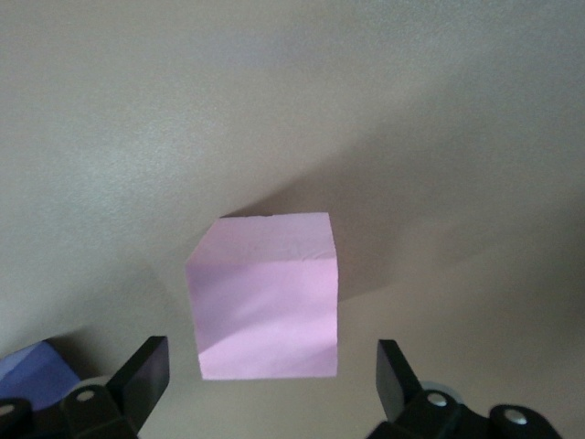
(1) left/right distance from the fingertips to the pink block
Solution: 3 millimeters to the left
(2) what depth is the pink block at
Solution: About 142 millimeters
